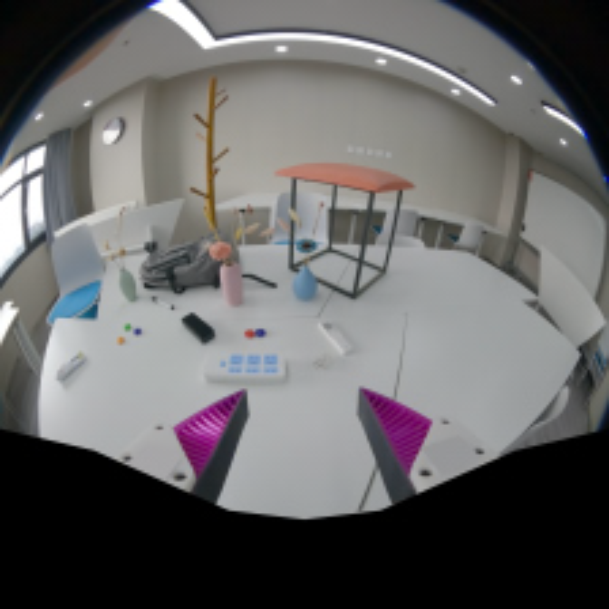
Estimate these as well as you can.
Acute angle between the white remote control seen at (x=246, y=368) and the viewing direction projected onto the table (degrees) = 83
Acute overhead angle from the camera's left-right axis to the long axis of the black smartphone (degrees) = 36
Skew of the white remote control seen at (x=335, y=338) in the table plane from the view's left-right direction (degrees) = 62
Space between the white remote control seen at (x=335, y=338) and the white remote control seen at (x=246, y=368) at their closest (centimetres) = 16.6
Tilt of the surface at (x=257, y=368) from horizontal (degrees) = 1
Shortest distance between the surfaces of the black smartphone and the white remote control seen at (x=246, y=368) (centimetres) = 9.1
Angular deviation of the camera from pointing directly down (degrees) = 54
